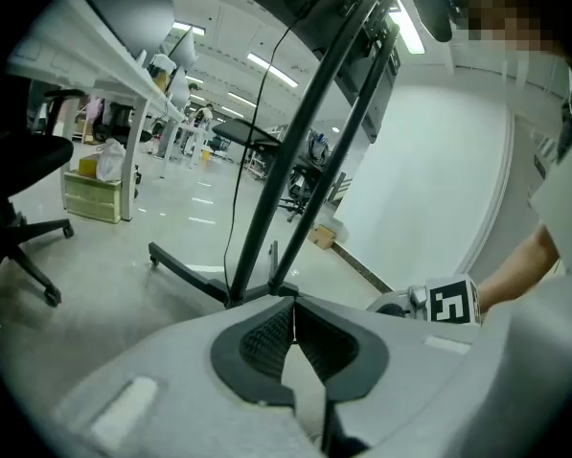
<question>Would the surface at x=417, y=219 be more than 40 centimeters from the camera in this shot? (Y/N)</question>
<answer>Y.</answer>
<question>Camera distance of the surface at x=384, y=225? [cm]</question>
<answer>From the viewpoint of this photo, the surface at x=384, y=225 is 125 centimeters away.</answer>
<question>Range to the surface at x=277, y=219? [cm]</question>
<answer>The distance between the lens and the surface at x=277, y=219 is 183 centimeters.</answer>
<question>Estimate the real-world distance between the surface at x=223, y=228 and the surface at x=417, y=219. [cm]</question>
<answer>Going straight from the surface at x=223, y=228 to the surface at x=417, y=219 covers 165 centimeters.</answer>
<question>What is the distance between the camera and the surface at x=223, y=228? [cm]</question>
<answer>From the look of it, the surface at x=223, y=228 is 109 centimeters from the camera.</answer>
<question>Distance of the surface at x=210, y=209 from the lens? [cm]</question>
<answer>Relative to the camera, the surface at x=210, y=209 sits at a depth of 128 centimeters.</answer>
